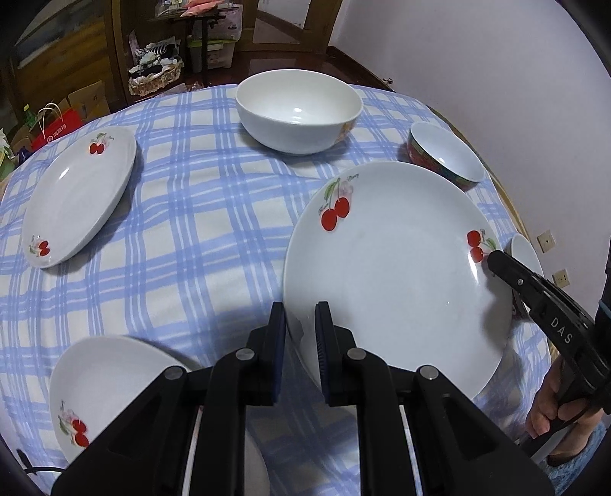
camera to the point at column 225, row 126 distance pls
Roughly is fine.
24 centimeters from the camera.
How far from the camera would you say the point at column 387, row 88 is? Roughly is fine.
It's roughly 122 centimeters from the lens.
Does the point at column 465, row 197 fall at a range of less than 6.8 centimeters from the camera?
no
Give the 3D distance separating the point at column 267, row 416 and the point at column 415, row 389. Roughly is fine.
Roughly 12 centimeters.
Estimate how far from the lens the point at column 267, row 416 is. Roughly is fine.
Estimated at 13 centimeters.
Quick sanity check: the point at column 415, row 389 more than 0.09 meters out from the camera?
no
